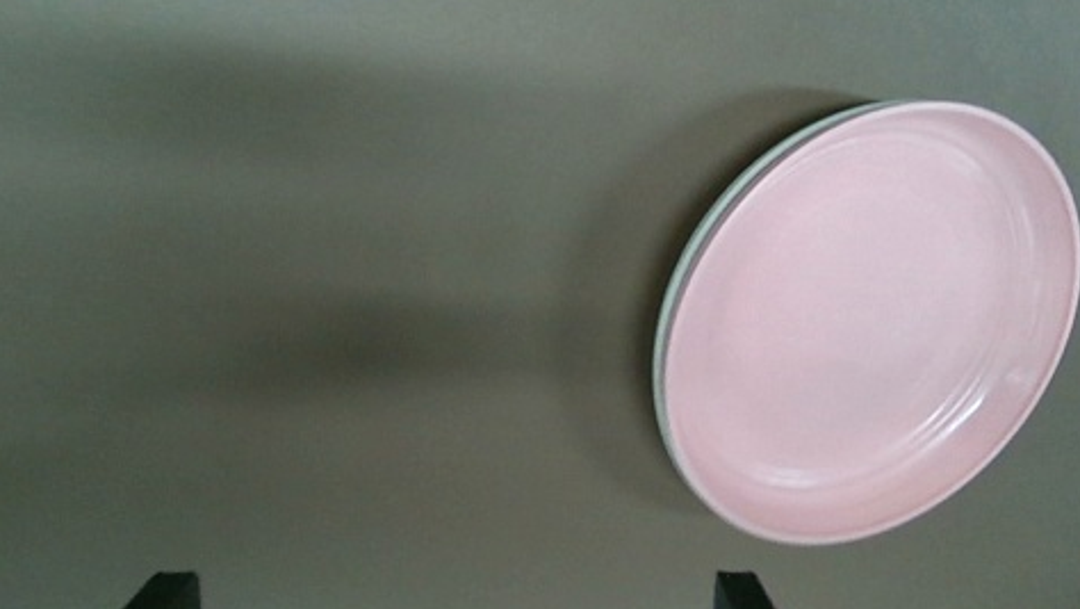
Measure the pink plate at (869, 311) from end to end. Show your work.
True span ≈ 19.9 cm
Edge pixels: (694, 489), (1037, 146)
Span in pixels = sqrt((1037 - 694)^2 + (489 - 146)^2) = 485 px
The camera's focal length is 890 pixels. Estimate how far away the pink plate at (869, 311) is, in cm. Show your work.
Distance from the camera = focal length * true span / span in pixels = 890 * 19.9 / 485 = 36.5 cm
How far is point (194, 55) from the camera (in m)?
0.29
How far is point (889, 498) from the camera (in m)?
0.41
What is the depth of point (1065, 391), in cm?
44.4
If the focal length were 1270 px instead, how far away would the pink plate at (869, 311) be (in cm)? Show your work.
Distance from the camera = focal length * true span / span in pixels = 1270 * 19.9 / 485 = 52.1 cm
